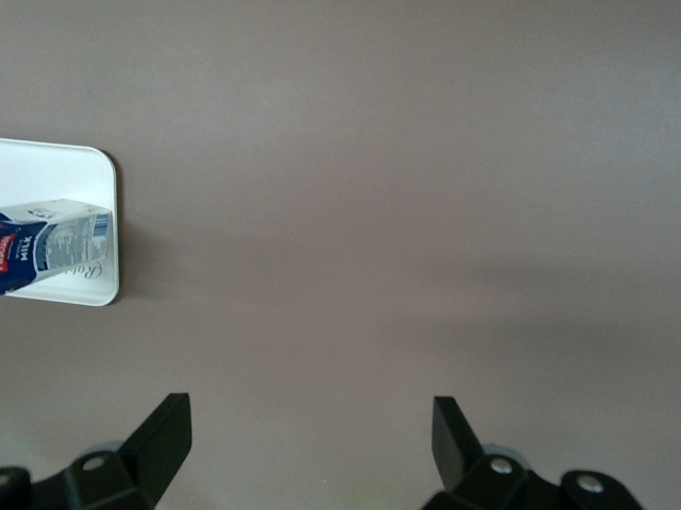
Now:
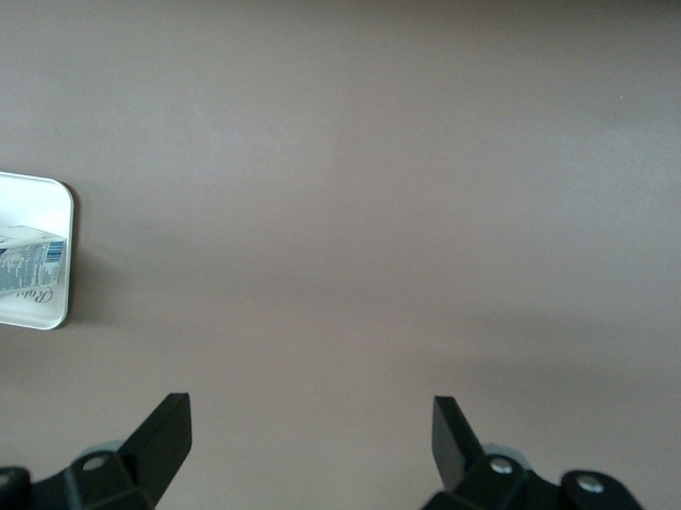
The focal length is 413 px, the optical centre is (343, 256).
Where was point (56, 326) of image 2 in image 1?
[109, 302]
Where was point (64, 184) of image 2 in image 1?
[104, 152]
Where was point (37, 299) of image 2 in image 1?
[87, 275]
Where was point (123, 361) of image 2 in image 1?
[180, 335]
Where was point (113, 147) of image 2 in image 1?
[152, 108]
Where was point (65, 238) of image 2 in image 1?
[110, 210]
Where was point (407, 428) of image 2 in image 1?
[476, 391]
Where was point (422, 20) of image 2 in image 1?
out of view
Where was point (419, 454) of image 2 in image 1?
[489, 416]
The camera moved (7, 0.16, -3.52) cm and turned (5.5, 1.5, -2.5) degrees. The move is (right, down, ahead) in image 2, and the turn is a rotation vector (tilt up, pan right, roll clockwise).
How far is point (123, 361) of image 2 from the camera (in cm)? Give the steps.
Match in image 1: (180, 335)
Lens distortion: small
Corrected for the turn = (180, 335) rotated by (-5.5, -1.5, 2.5) degrees = (159, 370)
Shift in x = 159 - 123 = 36 px
Pixels from centre = 159 - 343 = -184 px
Depth = (focal length * move right - pixels from centre * move ahead) / shift = (413 * 7 - (-184) * (-3.52)) / 36 = (2891 - 647.68) / 36 = 2243.32 / 36 = 62.3 cm
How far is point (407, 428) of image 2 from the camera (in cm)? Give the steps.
Match in image 1: (476, 391)
Lens distortion: small
Corrected for the turn = (476, 391) rotated by (-5.5, -1.5, 2.5) degrees = (462, 441)
Shift in x = 462 - 407 = 55 px
Pixels from centre = 462 - 343 = 119 px
Depth = (focal length * move right - pixels from centre * move ahead) / shift = (413 * 7 - 119 * (-3.52)) / 55 = (2891 - (-418.88)) / 55 = 3309.88 / 55 = 60.2 cm
